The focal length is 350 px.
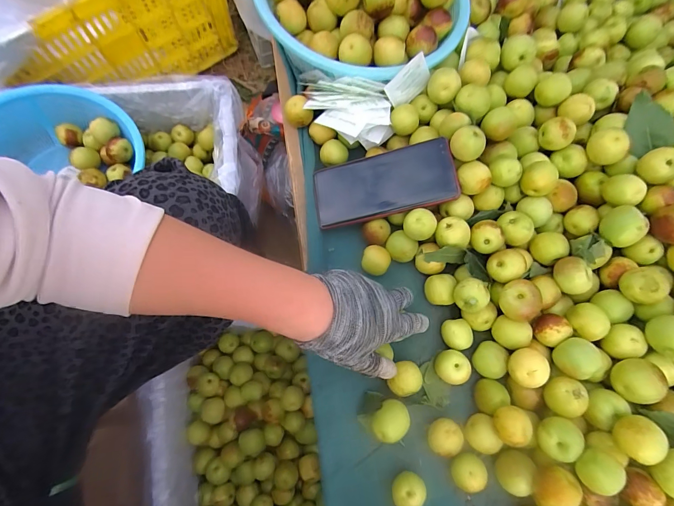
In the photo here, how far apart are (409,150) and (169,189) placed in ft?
0.854

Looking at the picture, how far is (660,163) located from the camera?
362 mm

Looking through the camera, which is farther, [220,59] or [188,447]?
[220,59]

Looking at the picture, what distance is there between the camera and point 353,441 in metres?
0.369

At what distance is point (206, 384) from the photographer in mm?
545

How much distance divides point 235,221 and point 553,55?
47.0 cm

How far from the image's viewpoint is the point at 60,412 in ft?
1.099

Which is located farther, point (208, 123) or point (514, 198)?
point (208, 123)

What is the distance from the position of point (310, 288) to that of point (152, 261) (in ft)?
0.392

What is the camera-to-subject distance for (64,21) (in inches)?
25.19

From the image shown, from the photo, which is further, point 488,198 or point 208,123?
point 208,123

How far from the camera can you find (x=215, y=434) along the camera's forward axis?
0.560m

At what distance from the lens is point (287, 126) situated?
1.488ft

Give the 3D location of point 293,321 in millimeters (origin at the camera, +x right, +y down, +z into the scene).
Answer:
(-34, 54, 277)

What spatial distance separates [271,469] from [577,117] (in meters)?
0.617

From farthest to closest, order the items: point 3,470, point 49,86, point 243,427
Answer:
point 49,86 > point 243,427 > point 3,470

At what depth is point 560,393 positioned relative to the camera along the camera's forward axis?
0.336 meters

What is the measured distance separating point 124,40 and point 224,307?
0.727 meters

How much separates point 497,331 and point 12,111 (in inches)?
31.93

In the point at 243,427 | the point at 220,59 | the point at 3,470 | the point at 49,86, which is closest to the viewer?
the point at 3,470

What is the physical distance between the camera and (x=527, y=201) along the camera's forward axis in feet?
1.311

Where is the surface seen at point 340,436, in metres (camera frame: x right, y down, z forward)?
(0.004, 0.192, 0.371)

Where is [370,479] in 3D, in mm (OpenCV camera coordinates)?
(34, 229, 357)
